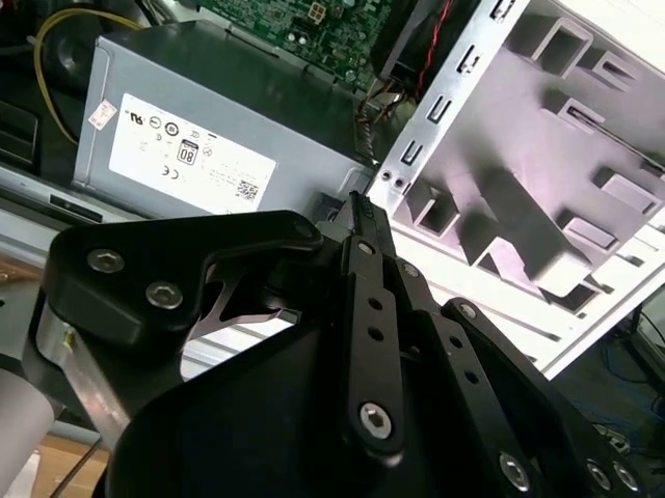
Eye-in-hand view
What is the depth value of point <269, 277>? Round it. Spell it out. eleven centimetres
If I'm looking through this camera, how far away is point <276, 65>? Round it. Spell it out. thirty centimetres
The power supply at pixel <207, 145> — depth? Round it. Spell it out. twenty centimetres
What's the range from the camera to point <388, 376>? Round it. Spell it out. eight centimetres
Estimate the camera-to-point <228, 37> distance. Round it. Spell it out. thirty centimetres
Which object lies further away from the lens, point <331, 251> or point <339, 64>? point <339, 64>
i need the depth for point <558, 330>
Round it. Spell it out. forty-seven centimetres
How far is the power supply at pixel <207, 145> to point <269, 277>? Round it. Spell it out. twelve centimetres
